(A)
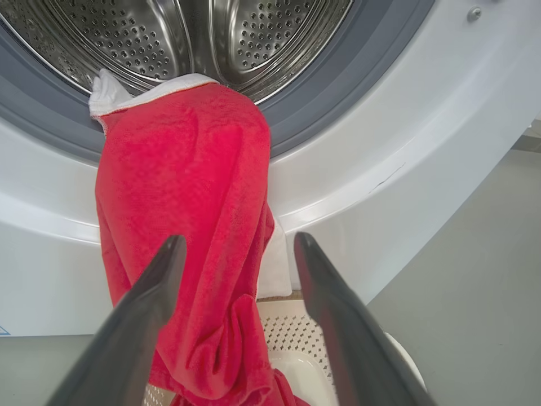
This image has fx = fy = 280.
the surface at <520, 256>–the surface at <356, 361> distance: 98.3 cm
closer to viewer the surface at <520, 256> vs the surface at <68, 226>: the surface at <68, 226>
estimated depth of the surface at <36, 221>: 21.9 cm
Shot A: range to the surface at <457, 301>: 61.4 cm
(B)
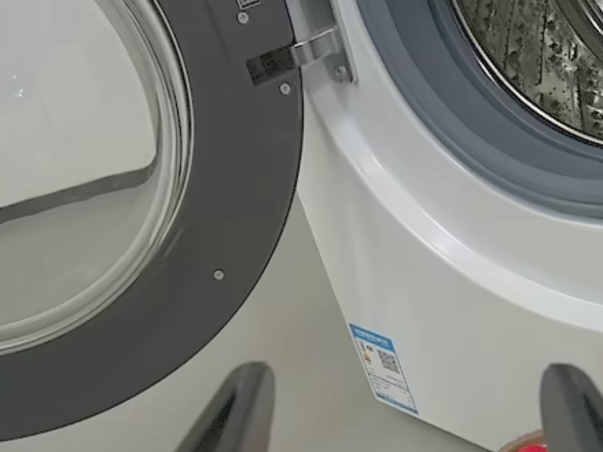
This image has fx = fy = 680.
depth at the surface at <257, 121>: 54.6 cm
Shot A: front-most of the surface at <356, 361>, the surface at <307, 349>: the surface at <356, 361>
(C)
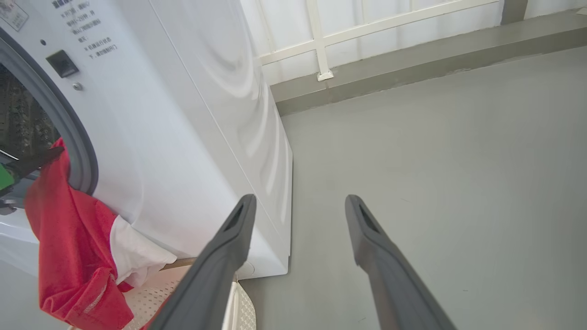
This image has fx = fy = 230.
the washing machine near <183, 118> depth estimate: 23.9 cm
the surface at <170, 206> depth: 33.3 cm
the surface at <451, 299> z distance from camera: 39.2 cm
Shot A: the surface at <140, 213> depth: 19.3 cm
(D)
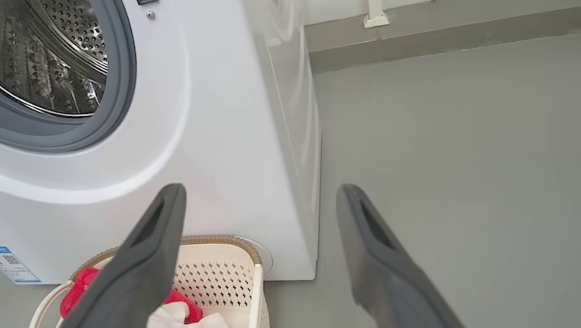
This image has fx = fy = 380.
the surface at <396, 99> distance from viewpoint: 104.8 cm
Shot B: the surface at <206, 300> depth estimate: 56.6 cm
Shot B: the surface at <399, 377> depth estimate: 72.2 cm
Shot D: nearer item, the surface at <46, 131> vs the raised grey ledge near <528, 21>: the surface at <46, 131>
